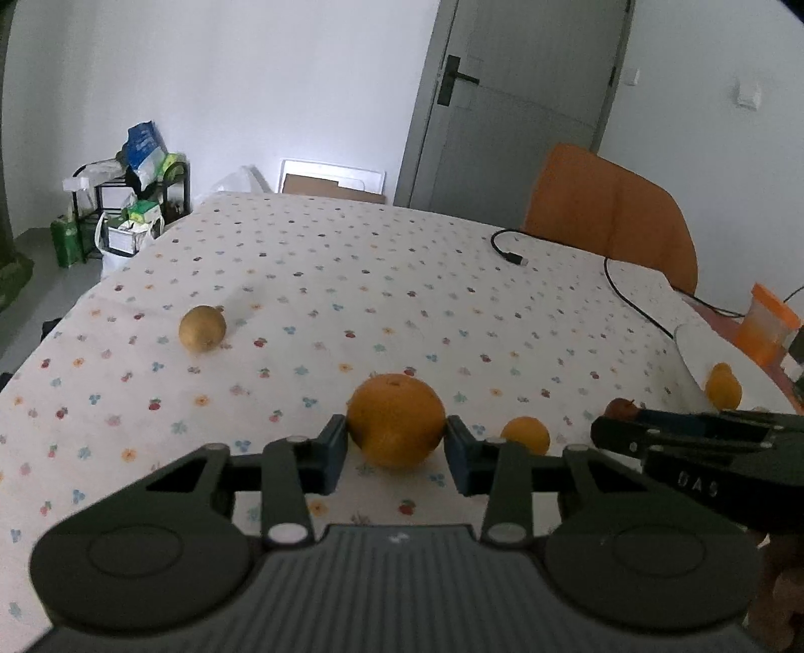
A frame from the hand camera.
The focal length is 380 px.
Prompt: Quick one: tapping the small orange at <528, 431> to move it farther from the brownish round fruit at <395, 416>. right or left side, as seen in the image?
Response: left

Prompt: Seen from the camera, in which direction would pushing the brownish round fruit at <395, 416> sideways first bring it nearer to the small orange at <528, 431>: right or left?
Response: right

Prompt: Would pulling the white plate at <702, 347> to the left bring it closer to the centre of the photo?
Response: yes

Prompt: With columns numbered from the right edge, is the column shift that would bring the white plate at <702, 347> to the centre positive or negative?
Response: positive

